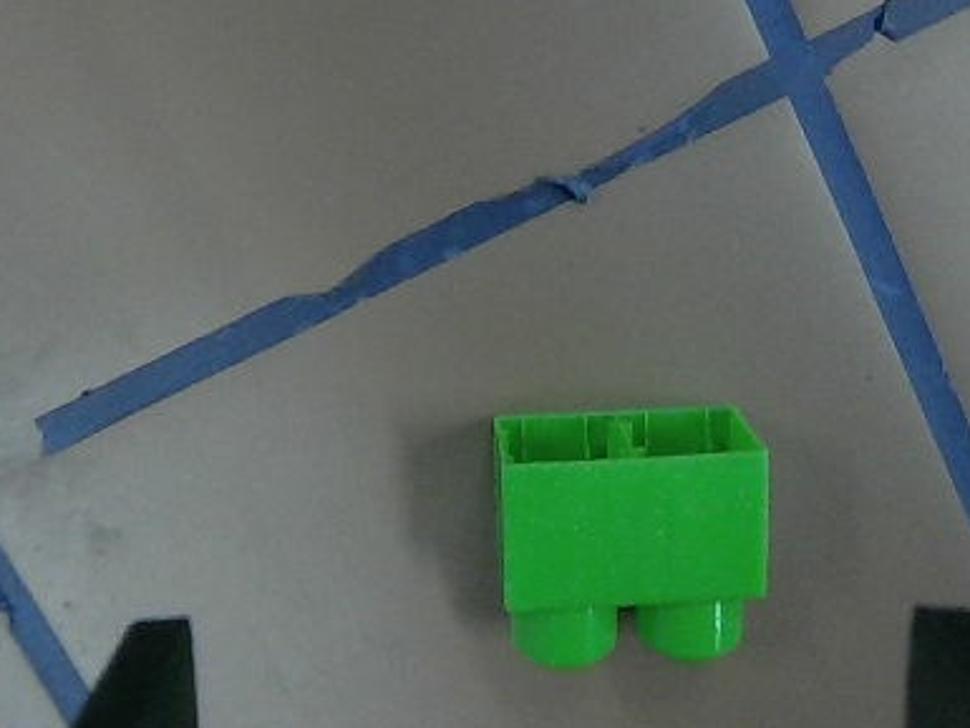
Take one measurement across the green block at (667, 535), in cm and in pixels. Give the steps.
Physical size ≈ 6.2 cm
Edges: (503, 542), (767, 532)
Size in pixels = √((767 - 503)² + (542 - 532)²) = 264 px
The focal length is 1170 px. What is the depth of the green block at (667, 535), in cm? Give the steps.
Distance from the camera = focal length × physical size / size in pixels = 1170 × 6.2 / 264 = 27.5 cm
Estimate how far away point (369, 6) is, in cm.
28.0
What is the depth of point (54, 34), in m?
0.279
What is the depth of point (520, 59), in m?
0.284
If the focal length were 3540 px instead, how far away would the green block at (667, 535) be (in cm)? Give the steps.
Distance from the camera = focal length × physical size / size in pixels = 3540 × 6.2 / 264 = 83.1 cm
